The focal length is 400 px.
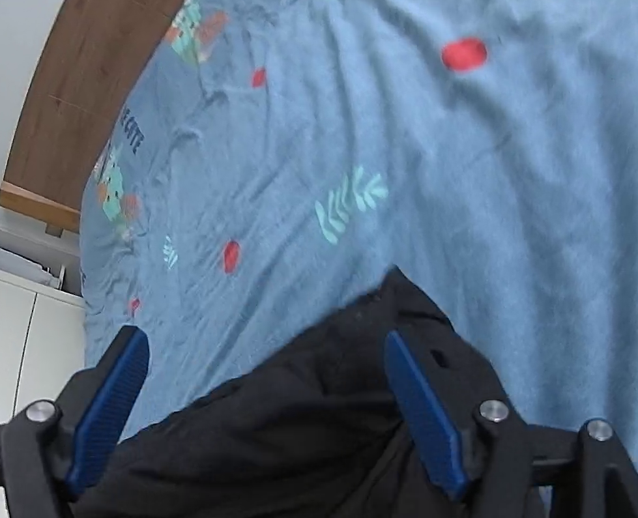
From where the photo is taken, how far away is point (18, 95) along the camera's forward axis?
1129mm

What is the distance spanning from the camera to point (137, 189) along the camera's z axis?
101.8cm

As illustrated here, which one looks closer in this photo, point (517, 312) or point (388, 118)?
point (517, 312)

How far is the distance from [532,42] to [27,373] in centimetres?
168.1

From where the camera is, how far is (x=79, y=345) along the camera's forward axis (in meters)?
1.446

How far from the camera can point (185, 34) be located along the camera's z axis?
0.914 meters

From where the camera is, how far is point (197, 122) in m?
0.790

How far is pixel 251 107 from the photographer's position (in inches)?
23.05

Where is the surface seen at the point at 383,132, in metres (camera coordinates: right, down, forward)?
(0.059, -0.111, 0.342)

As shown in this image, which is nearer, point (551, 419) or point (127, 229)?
point (551, 419)

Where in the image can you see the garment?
(274, 456)

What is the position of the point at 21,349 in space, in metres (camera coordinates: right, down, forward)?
(-1.141, 0.388, 1.225)

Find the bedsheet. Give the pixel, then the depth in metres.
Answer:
[533, 78], 0.228 metres

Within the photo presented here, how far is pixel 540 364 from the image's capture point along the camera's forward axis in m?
0.191

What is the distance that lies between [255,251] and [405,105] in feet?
0.770

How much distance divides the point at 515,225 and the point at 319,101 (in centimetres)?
29.5

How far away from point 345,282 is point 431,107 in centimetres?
16.0

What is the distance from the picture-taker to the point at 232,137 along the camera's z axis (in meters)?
0.610

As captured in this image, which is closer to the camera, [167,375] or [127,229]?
[167,375]
